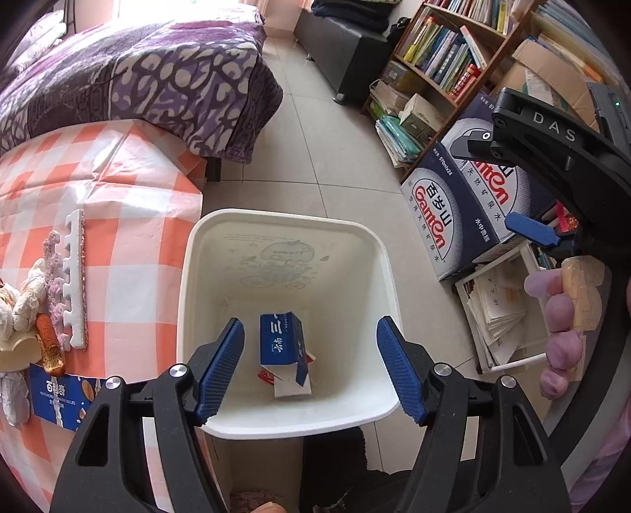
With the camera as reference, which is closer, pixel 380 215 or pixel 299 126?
pixel 380 215

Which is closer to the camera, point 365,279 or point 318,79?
point 365,279

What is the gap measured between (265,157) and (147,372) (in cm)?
65.6

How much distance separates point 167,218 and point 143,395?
8.24 inches

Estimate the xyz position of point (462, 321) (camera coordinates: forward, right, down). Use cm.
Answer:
(62.6, 46.3, 18.3)

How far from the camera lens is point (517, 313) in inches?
20.99

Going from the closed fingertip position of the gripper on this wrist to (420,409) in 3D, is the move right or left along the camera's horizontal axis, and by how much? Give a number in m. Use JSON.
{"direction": "right", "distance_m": 0.035}

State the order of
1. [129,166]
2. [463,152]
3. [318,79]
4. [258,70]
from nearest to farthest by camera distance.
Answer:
[463,152] < [129,166] < [258,70] < [318,79]

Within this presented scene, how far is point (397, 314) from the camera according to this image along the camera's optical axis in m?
0.250

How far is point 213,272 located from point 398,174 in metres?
0.788

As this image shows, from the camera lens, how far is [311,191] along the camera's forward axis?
662 millimetres

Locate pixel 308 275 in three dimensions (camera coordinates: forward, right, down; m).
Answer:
(0.388, -0.004, 0.023)

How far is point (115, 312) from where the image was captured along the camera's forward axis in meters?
0.165

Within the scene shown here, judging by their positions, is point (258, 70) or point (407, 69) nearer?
point (258, 70)

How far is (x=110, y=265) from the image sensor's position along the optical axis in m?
0.179

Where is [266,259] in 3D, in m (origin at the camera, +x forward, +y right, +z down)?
(0.333, -0.062, -0.002)

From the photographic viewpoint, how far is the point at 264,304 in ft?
1.496

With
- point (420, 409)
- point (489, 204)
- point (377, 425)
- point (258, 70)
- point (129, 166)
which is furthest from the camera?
point (489, 204)

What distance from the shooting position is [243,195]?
0.587 metres

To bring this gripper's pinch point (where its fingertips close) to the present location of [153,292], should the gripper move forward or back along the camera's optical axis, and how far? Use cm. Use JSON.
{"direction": "forward", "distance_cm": 5.6}

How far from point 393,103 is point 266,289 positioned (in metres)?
0.865

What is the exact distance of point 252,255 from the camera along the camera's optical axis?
317mm

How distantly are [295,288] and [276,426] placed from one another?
0.910 ft

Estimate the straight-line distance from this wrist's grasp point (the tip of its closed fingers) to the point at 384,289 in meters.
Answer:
0.164

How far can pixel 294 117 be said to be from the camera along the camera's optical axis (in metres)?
0.823

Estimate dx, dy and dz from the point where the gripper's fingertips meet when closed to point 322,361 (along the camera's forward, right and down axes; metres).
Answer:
(0.284, 0.021, 0.147)

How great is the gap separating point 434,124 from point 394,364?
2.790 ft
